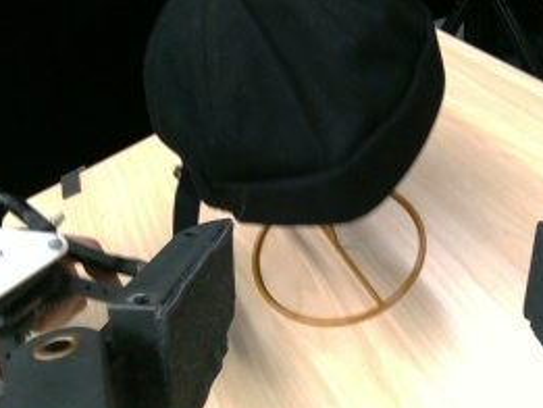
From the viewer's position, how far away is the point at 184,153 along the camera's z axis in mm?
249

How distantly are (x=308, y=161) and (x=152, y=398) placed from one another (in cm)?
14.9

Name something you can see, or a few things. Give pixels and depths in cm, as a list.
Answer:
- cap (298, 80): 20.7 cm

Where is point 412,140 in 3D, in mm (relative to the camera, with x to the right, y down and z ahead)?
(71, -32, 221)

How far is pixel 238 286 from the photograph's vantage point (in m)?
0.42

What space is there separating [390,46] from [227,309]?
16.9cm

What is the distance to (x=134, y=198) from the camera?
0.55 meters

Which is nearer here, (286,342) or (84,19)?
(286,342)

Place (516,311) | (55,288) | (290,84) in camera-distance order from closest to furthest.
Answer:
(290,84) < (55,288) < (516,311)

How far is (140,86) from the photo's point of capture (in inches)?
48.58

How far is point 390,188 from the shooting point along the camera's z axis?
220 mm

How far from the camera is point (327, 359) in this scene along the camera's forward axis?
0.34 meters

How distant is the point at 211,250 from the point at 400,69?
16.7cm

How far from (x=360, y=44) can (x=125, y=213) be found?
39.4 cm

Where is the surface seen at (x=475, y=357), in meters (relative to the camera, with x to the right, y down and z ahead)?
(0.147, 0.111, 0.306)

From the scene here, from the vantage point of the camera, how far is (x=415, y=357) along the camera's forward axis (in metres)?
0.32

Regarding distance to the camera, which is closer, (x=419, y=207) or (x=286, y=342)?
(x=286, y=342)

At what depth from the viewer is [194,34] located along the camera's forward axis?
221 millimetres
